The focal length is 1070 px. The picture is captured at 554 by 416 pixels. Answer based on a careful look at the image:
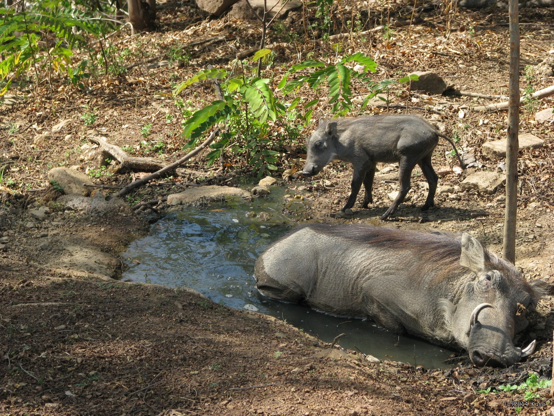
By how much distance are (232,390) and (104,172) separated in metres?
9.95

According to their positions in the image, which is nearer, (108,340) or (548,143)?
(108,340)

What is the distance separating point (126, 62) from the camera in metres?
23.8

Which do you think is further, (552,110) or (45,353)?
(552,110)

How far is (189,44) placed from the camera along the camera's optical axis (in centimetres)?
2492

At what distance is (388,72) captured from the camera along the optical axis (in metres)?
19.8

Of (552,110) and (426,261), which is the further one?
(552,110)

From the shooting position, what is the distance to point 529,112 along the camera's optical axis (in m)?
15.2

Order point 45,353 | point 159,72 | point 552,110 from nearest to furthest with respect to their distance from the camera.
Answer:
point 45,353 < point 552,110 < point 159,72

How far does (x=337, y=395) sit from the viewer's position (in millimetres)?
5777

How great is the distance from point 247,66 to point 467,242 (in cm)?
1388

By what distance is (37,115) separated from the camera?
19.7 m

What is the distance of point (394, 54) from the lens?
21.1 m

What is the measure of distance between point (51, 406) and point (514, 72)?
4214 mm

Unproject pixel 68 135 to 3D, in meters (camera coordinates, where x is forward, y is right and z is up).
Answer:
(18.19, -3.56, 1.23)

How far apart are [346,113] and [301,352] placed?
822cm

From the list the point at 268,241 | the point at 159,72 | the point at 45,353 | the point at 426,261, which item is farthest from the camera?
the point at 159,72

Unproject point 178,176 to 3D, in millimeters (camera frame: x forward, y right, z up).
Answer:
(15367, -1426, 459)

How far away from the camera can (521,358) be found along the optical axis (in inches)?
281

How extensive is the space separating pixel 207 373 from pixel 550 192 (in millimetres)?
6877

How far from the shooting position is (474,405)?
5.88 m

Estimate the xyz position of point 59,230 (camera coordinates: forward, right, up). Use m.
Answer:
(11.51, -2.35, -0.25)

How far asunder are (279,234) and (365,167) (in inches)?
62.5
